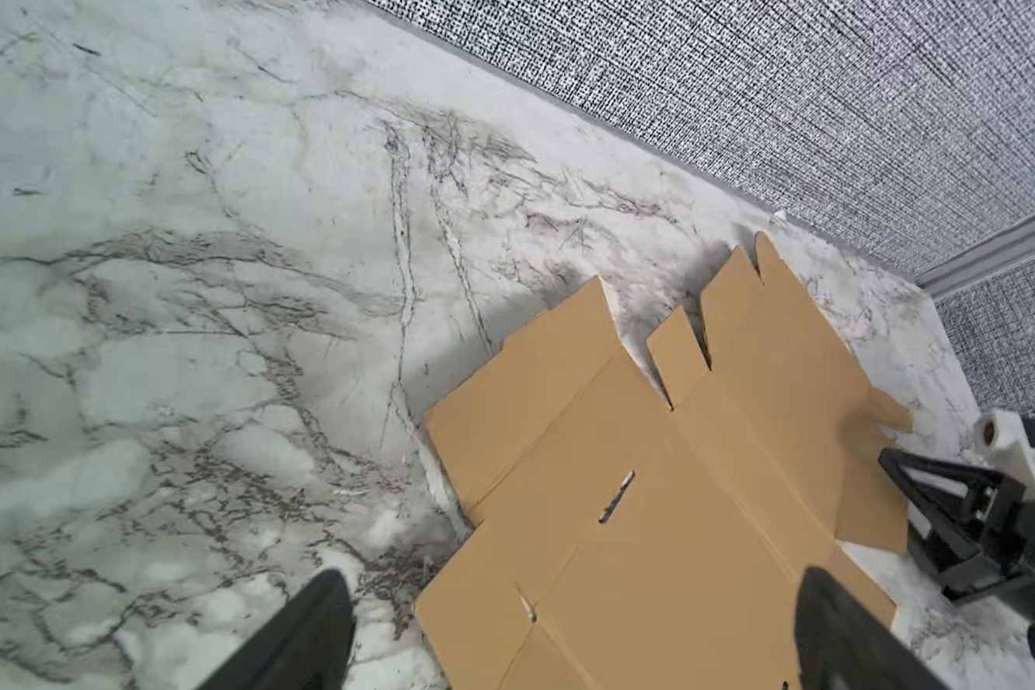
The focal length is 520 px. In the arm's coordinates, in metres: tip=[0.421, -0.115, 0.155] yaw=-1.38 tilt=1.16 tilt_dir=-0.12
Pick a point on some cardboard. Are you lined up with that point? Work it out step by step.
Cardboard: pixel (653, 507)
Going straight down, the gripper lands at: (348, 631)
Gap right in the image: about 0.155 m
Gap up in the image: about 0.060 m
Image right, in the arm's axes = (cos(yaw), sin(yaw)) = (cos(-1.38), sin(-1.38)) = (0.190, -0.982)
Image up, in the arm's axes = (-sin(yaw), cos(yaw)) = (0.982, 0.190)
Move = gap right * image right + gap up * image up = 0.155 * (0.190, -0.982) + 0.060 * (0.982, 0.190) = (0.088, -0.141) m
Target = tip + move = (0.421, -0.115) + (0.088, -0.141) = (0.509, -0.256) m
Distance to move = sqrt(0.088^2 + (-0.141)^2) = 0.166 m
Lined up (within 0.02 m)? 0.166 >= 0.02, so no
